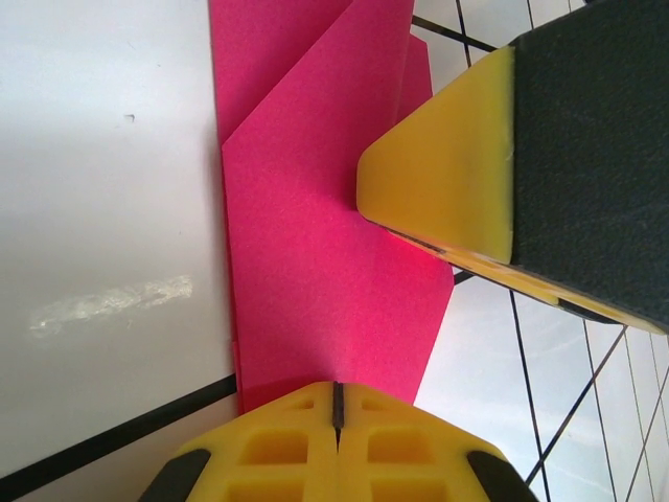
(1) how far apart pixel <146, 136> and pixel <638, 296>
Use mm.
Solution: around 89 millimetres
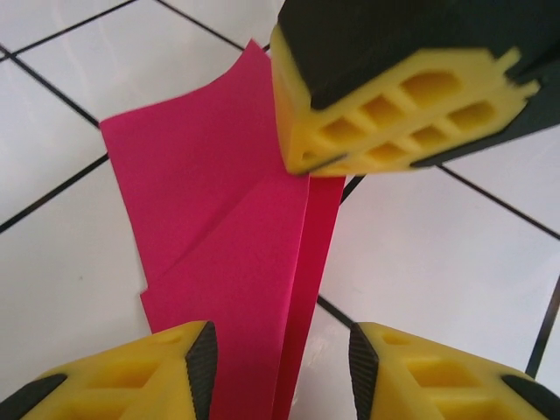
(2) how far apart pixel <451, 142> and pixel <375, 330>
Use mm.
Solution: around 52 millimetres
